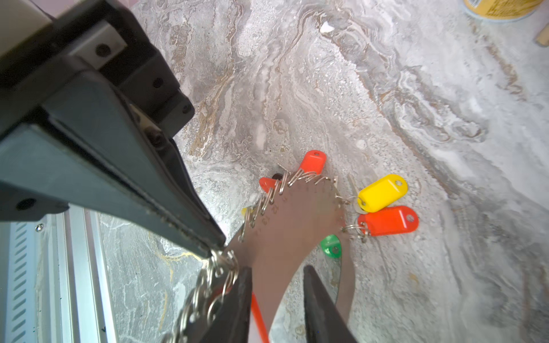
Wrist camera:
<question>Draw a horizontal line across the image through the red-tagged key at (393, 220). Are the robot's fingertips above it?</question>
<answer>Nope</answer>
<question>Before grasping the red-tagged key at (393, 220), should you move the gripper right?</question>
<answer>Yep</answer>
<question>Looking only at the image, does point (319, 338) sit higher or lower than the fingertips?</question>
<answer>Lower</answer>
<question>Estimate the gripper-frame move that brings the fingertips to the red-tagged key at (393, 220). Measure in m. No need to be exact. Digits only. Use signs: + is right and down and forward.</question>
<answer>[0.10, 0.03, 0.07]</answer>
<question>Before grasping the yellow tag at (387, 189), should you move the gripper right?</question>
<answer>Yep</answer>
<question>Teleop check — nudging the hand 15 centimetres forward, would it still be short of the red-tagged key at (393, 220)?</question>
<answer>Nope</answer>
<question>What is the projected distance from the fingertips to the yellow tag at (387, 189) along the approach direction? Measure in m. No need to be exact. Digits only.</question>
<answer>0.09</answer>
